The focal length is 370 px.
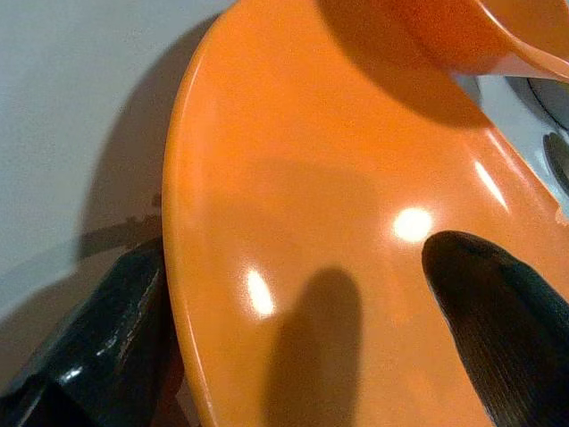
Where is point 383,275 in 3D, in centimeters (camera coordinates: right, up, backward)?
(3.3, -2.0, -12.0)

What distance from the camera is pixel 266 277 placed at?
0.094 m

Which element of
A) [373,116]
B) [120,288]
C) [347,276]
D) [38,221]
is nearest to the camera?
[120,288]

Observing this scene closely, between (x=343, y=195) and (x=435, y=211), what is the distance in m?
0.050

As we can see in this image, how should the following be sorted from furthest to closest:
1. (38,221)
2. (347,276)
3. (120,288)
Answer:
(347,276) > (38,221) > (120,288)

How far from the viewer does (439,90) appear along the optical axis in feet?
0.568

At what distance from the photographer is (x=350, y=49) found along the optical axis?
5.65 inches

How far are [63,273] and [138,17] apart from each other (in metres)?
0.085

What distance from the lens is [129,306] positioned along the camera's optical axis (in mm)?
65

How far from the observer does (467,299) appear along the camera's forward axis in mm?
83

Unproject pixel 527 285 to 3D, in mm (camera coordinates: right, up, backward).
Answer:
(46, -14, -68)

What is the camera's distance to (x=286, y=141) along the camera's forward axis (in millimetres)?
114

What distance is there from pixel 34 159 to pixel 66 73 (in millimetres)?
28

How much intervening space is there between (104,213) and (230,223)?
3.5 centimetres

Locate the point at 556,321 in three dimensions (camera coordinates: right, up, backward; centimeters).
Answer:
(4.7, -1.8, -6.1)

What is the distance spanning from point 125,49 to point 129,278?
0.259 feet

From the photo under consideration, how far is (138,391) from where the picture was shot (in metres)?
0.066

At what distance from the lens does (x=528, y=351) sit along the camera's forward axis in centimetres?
6.4

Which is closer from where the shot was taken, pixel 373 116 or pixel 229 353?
pixel 229 353

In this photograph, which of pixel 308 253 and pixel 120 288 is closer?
pixel 120 288

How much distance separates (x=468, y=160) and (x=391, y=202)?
0.069 metres

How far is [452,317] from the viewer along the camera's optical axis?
0.089m

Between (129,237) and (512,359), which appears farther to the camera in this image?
(129,237)
